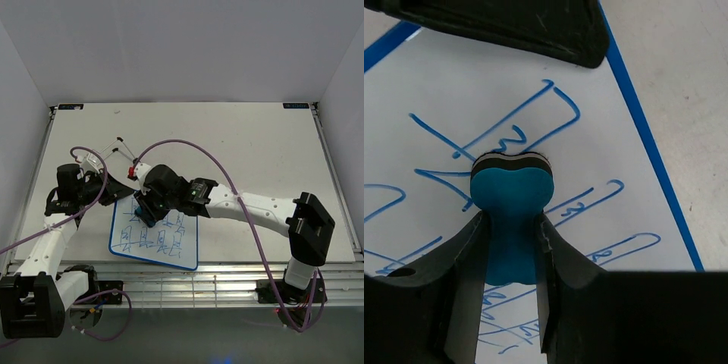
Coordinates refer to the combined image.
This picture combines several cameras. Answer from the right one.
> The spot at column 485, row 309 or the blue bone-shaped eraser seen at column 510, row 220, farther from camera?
spot at column 485, row 309
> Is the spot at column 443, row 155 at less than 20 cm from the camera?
Yep
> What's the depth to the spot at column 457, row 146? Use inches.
5.5
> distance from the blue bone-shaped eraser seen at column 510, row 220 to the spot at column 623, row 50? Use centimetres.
19.9
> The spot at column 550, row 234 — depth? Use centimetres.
11.3
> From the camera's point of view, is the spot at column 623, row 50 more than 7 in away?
Yep
